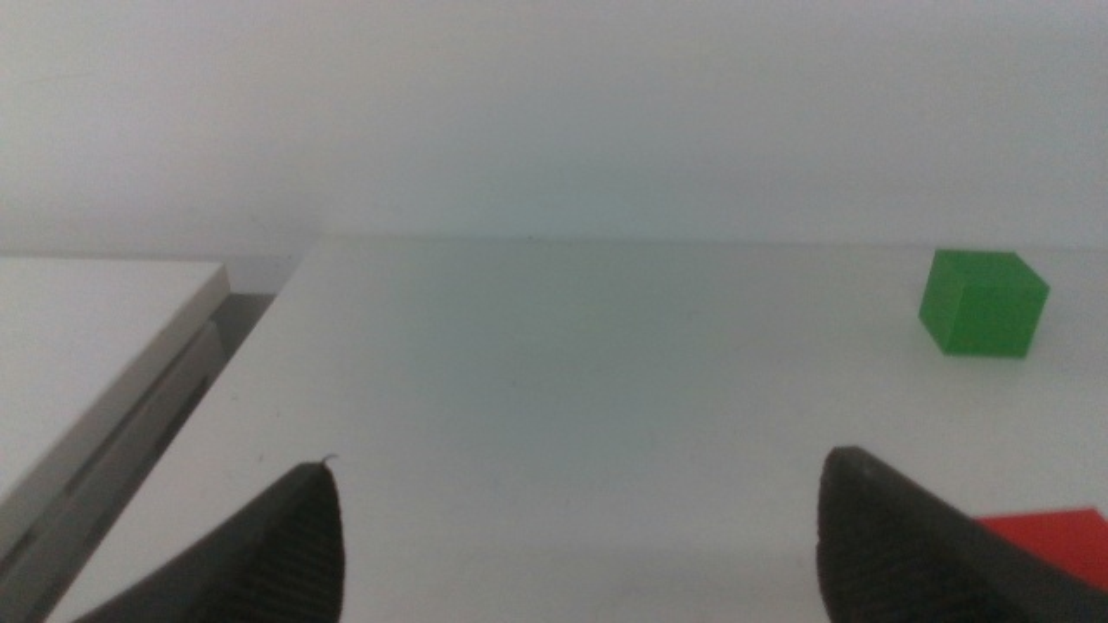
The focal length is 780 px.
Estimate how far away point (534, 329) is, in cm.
50.6
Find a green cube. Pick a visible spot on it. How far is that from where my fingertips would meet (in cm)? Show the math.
Where the fingertips would meet: pixel (587, 503), depth ≈ 11.9 cm
Green cube: pixel (984, 303), depth ≈ 47.1 cm
Forward = object depth − fingertip depth = 47.1 − 11.9 = 35.2 cm
Right of the fingertips ≈ 24.9 cm
Down from the fingertips ≈ -3.6 cm
Total distance = √(forward² + right² + down²) = √(35.2² + 24.9² + (-3.6)²) = 43.3 cm
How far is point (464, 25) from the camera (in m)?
0.562
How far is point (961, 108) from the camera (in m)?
0.588
